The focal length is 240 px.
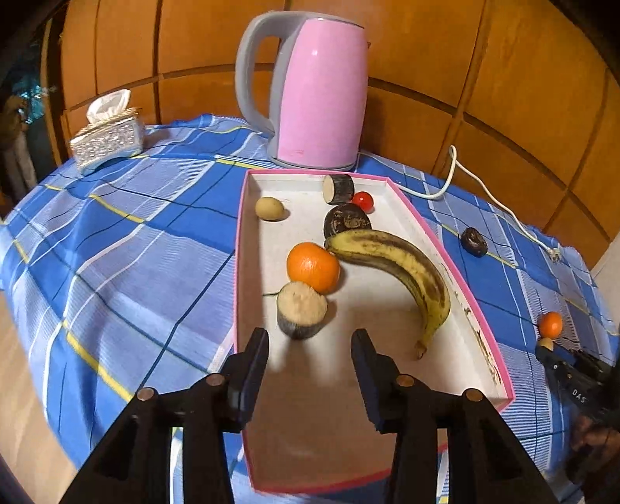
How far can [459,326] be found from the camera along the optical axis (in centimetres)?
17.7

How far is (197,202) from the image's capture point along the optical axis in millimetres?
266

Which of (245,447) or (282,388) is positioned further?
(282,388)

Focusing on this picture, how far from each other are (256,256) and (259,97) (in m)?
0.438

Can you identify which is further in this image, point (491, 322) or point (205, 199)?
point (205, 199)

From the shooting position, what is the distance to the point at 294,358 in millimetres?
147

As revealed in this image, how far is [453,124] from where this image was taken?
1.251ft

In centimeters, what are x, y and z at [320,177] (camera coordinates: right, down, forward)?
(1.4, -9.3, 28.9)

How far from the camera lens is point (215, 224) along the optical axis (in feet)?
0.784

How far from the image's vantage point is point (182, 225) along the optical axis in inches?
9.18

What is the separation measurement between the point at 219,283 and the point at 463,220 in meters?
0.367

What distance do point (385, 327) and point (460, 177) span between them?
1.486 feet

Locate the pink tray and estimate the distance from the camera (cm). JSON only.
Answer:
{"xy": [369, 311], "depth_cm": 18.2}

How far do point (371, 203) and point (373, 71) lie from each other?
0.316 metres

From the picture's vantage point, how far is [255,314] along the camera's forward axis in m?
0.164

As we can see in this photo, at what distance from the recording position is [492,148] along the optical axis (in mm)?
374

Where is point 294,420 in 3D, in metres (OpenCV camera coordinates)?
(-0.009, 0.100, 0.117)

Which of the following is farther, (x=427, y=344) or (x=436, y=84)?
(x=436, y=84)
